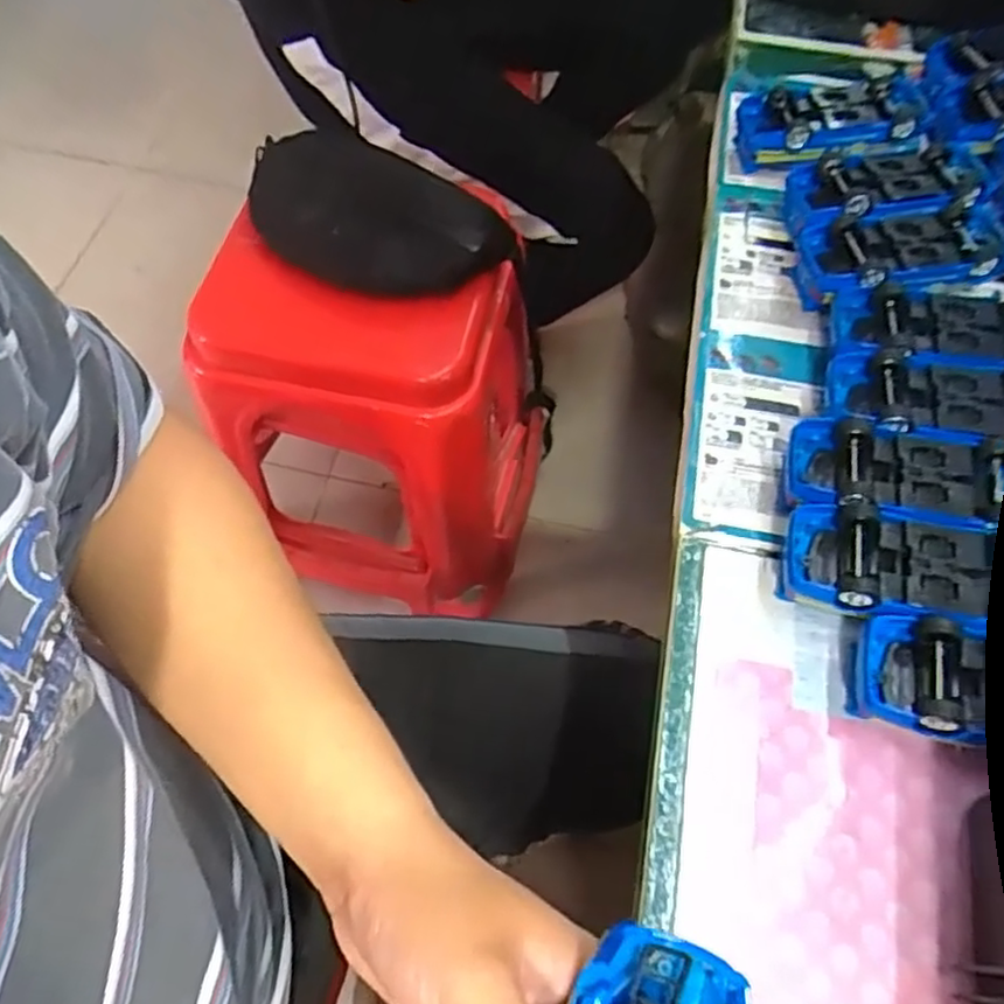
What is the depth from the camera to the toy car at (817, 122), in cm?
60.7
